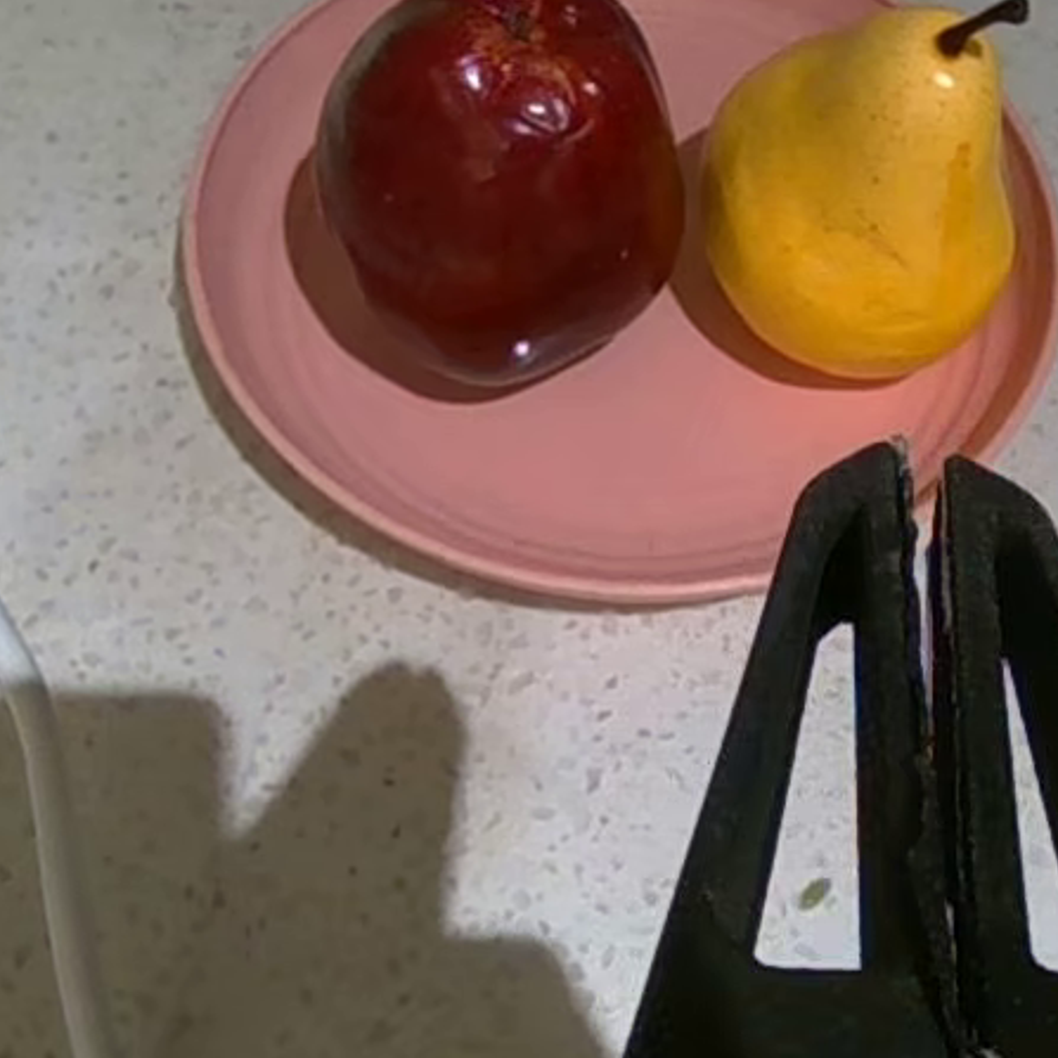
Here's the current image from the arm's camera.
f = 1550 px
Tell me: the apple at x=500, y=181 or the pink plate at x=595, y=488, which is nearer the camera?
The apple is nearer.
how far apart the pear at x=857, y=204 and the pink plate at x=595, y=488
I get 3.4 in.
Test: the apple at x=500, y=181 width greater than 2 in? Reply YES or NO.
YES
